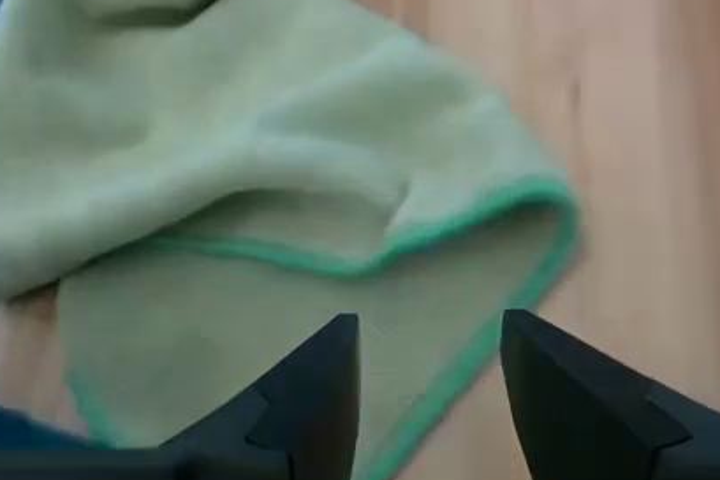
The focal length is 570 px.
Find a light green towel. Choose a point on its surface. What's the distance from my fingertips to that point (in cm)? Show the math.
Where the fingertips would meet: pixel (427, 337), depth ~ 11.0 cm
Light green towel: pixel (222, 155), depth ~ 17.0 cm
Ahead = object depth - fingertip depth = 17.0 - 11.0 = 6.0 cm
Right of the fingertips ~ -5.5 cm
Down from the fingertips ~ -4.4 cm
Total distance = sqrt(ahead**2 + right**2 + down**2) = sqrt(6.0**2 + (-5.5)**2 + (-4.4)**2) = 9.3 cm
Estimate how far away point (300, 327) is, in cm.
17.3
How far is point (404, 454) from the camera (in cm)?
14.2
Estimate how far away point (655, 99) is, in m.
0.156
